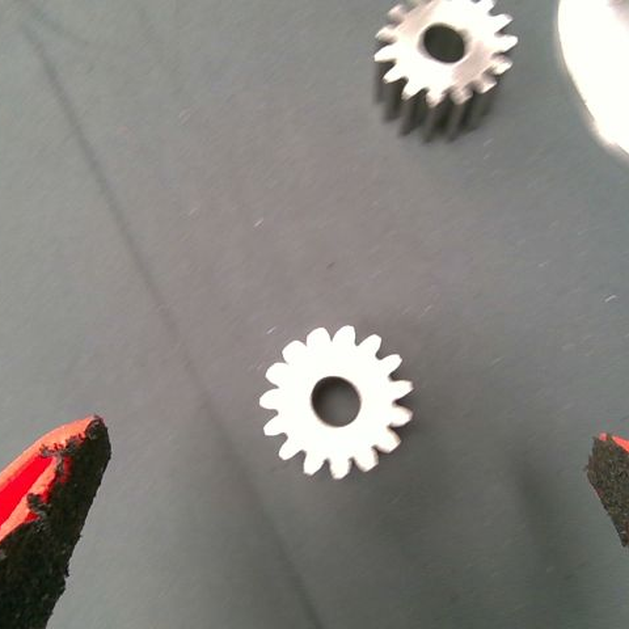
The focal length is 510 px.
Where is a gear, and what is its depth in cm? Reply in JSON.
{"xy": [316, 361], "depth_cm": 14.7}
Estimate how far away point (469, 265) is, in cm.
17.1
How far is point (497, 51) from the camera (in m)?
0.16
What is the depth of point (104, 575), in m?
0.17
